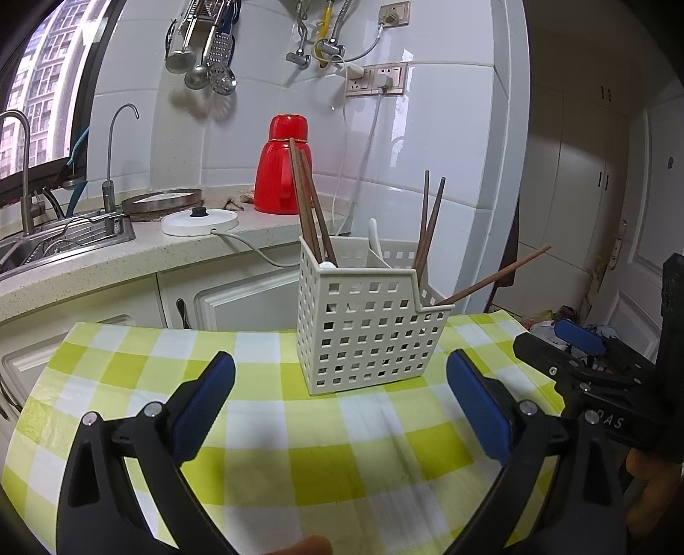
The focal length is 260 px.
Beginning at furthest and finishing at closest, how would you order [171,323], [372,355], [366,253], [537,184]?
[537,184] → [171,323] → [366,253] → [372,355]

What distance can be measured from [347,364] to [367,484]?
117 millimetres

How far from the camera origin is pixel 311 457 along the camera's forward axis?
0.622 feet

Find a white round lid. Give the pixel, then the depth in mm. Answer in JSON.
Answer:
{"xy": [200, 222], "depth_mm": 395}

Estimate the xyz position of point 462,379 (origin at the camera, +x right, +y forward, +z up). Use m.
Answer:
(0.052, 0.099, -0.042)

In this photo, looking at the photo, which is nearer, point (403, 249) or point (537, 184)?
point (403, 249)

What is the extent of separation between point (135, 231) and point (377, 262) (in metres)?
0.444

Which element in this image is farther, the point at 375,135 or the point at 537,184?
the point at 537,184

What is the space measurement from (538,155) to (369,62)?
1848 mm

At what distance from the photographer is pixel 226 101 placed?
602 mm

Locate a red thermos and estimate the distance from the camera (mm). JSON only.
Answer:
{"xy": [282, 171], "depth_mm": 501}

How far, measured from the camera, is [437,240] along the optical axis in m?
0.507

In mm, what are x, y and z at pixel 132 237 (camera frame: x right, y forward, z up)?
(-356, 343, 75)

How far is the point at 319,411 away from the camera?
0.784 feet

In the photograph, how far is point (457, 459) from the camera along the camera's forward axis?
0.191 metres

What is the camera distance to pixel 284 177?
0.502 meters

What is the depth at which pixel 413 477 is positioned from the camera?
0.176 m

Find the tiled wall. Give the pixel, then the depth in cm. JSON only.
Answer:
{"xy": [241, 106], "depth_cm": 63.9}

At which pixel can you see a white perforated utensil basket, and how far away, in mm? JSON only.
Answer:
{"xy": [368, 333], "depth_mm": 233}

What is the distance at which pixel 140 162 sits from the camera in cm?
62.3

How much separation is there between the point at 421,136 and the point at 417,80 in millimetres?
137

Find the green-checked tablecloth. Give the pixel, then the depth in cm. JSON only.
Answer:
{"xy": [334, 453], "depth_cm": 19.6}

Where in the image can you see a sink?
[51, 248]
